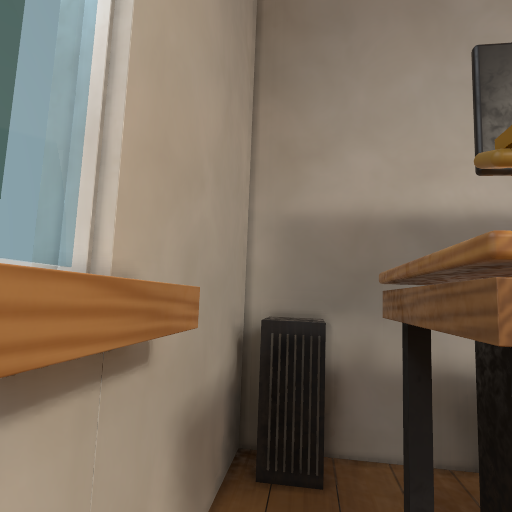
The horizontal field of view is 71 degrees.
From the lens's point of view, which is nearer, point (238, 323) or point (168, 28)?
point (168, 28)

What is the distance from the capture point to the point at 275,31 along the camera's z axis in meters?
1.85

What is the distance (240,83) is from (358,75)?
2.115 feet

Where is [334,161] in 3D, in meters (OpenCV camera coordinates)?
(0.379, -0.456, 1.724)

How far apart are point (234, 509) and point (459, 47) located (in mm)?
2163

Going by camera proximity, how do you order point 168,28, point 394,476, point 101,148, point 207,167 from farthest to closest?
point 394,476 > point 207,167 > point 168,28 > point 101,148

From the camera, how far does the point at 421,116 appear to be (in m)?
1.69

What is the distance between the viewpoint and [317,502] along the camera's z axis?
3.995 feet

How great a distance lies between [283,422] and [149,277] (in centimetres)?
93.5

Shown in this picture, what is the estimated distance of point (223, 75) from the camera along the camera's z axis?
1219 mm

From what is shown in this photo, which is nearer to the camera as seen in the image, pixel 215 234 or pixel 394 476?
pixel 215 234

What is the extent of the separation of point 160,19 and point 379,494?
158.0cm

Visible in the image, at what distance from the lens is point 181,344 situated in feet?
2.85

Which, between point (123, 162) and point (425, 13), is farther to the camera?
point (425, 13)

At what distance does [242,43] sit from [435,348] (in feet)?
5.12

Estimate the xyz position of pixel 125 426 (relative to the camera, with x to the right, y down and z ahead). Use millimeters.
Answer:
(-222, 290, 608)

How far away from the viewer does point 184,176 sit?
865 millimetres

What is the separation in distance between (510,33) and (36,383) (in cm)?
226.0

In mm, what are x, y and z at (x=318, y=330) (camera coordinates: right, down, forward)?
(240, 286, 1369)

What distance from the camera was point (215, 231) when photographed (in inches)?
45.57

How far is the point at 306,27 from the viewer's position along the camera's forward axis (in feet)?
6.00

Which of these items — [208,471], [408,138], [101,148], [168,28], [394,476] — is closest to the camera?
[101,148]

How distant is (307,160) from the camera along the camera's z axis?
1745mm
